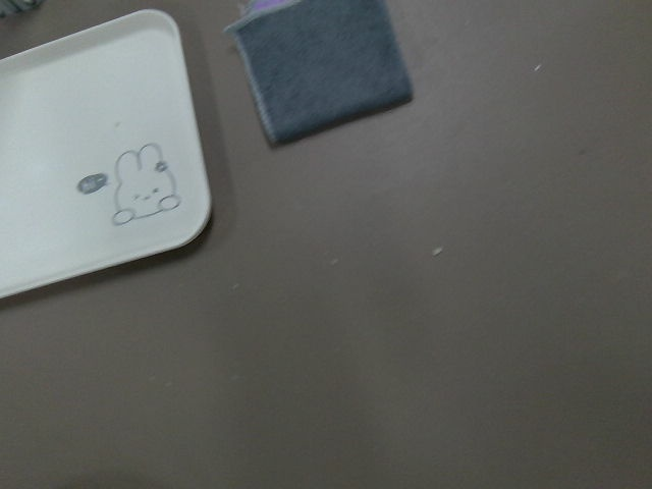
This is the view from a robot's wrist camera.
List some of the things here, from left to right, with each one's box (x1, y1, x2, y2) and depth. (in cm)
- white tray: [0, 10, 210, 297], 40.2 cm
- gray cloth: [227, 0, 413, 143], 38.2 cm

